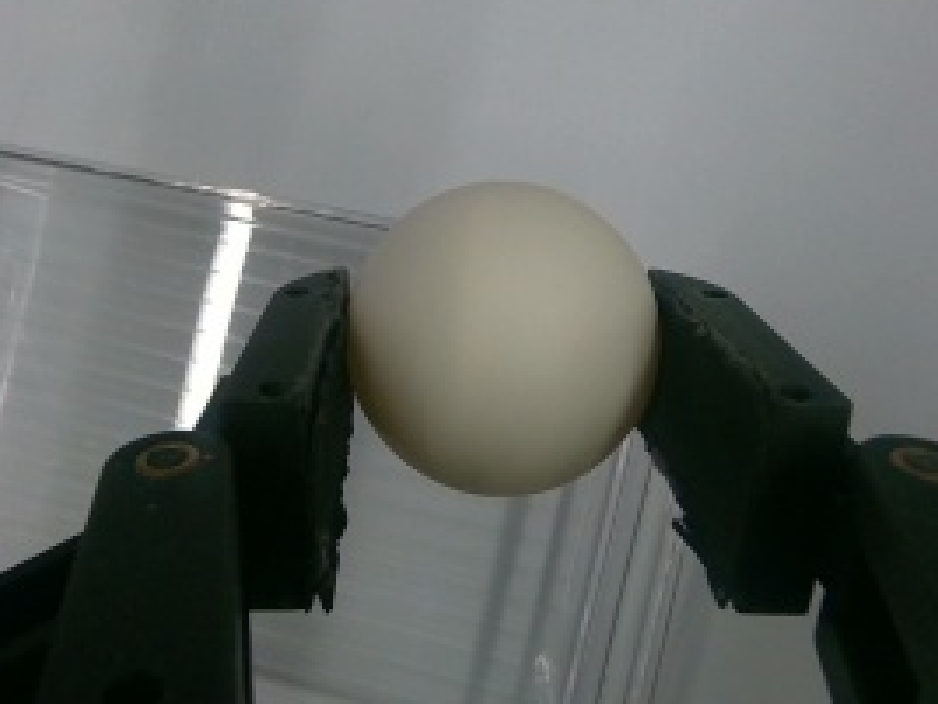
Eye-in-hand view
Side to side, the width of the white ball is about 33 millimetres.
